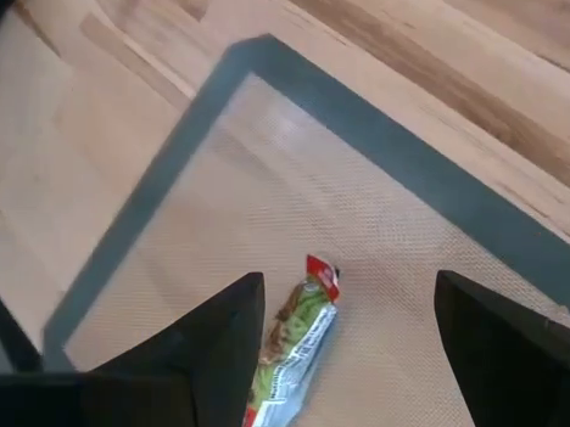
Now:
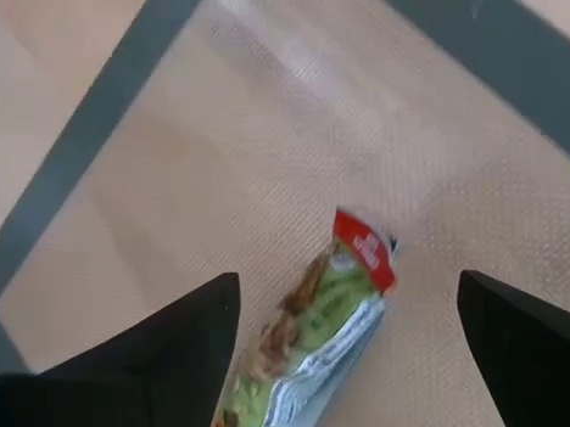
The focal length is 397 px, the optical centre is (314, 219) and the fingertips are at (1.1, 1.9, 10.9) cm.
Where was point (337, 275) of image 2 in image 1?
[308, 294]
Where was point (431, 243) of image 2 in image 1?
[362, 270]
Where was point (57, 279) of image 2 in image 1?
[116, 320]
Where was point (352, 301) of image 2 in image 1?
[316, 308]
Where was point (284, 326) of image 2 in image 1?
[278, 329]
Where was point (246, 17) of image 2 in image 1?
[242, 139]
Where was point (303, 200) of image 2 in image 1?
[286, 252]
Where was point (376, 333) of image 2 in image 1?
[334, 327]
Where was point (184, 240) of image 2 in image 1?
[207, 283]
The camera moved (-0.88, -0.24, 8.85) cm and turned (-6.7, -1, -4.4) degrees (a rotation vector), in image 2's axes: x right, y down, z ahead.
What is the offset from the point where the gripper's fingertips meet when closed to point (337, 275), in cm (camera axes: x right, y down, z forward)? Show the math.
Match in image 1: (308, 294)
Lens distortion: small
Corrected for the turn = (308, 294) rotated by (6.7, 1, 4.4) degrees = (311, 246)
Shift in y = 246 - 275 = -29 px
Pixels from centre = 246 - 219 = 27 px
Depth = (focal length * move down - pixels from centre * move ahead) / shift = (397 * (-0.24) - 27 * 8.85) / (-29) = (-95.28 - 238.95) / (-29) = -334.23 / (-29) = 11.5 cm
Right of the camera = (x - centre x) * depth / focal length = (337 - 314) * 11.5 / 397 = 0.7 cm
Down from the camera = (y - centre y) * depth / focal length = (275 - 219) * 11.5 / 397 = 1.6 cm
Offset = (right, down, depth) - fingertips = (0.7, 1.6, 11.5) - (1.1, 1.9, 10.9) = (-0.4, -0.3, 0.6) cm
Between the fingers? maybe
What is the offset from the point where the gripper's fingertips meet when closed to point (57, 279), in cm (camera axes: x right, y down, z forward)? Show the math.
Match in image 1: (116, 320)
Lens distortion: small
Corrected for the turn = (116, 320) rotated by (6.7, 1, 4.4) degrees = (123, 257)
Shift in x = 123 - 57 = 66 px
Pixels from centre = 123 - 314 = -191 px
Depth = (focal length * move right - pixels from centre * move ahead) / shift = (397 * (-0.88) - (-191) * 8.85) / 66 = (-349.36 - (-1690.35)) / 66 = 1340.99 / 66 = 20.3 cm
Right of the camera: about -13.3 cm
Down from the camera: about 3.1 cm
Offset = (right, down, depth) - fingertips = (-13.3, 3.1, 20.3) - (1.1, 1.9, 10.9) = (-14.4, 1.2, 9.4) cm
Between the fingers? no
